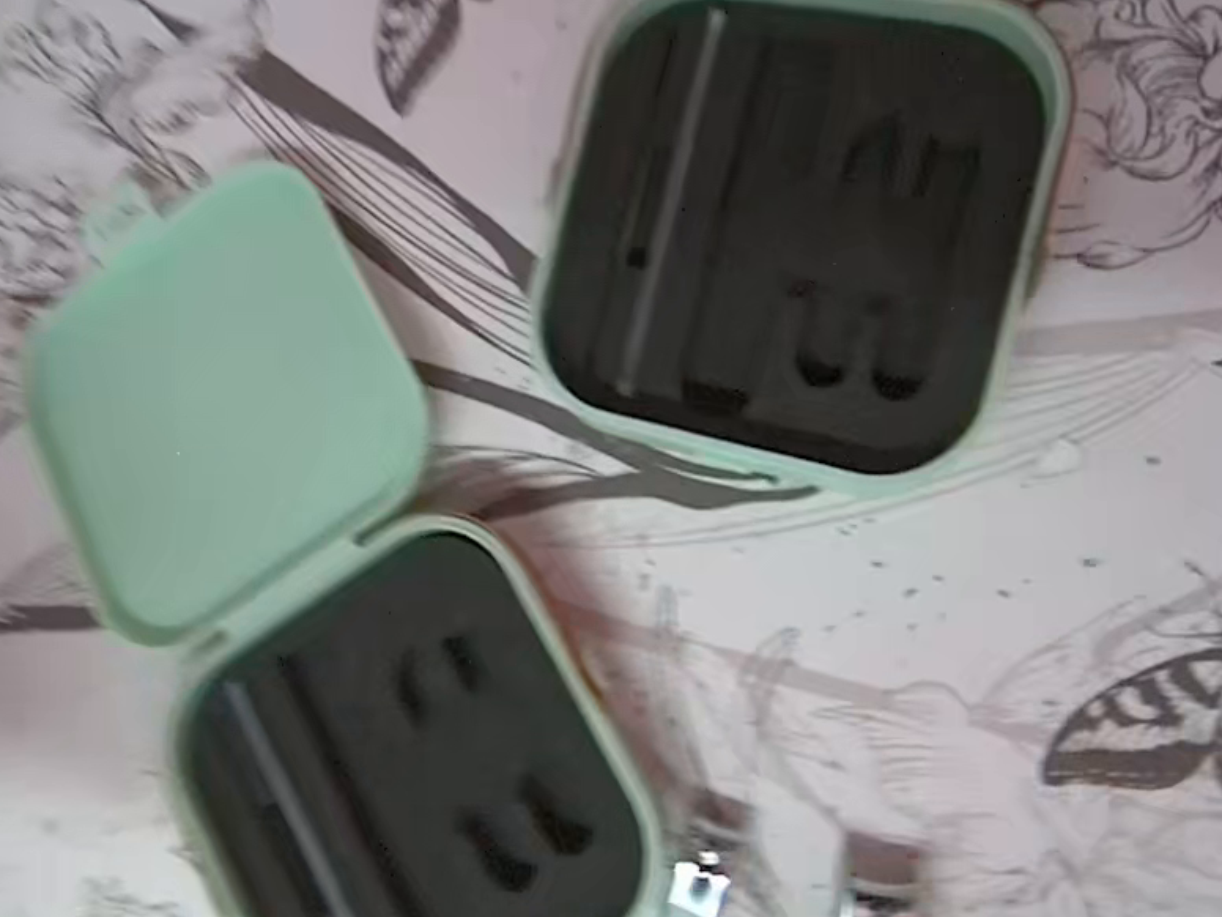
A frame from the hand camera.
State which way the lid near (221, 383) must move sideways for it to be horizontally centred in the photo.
Right
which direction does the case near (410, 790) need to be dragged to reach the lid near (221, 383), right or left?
Left
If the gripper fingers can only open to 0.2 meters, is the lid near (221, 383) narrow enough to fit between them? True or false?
True
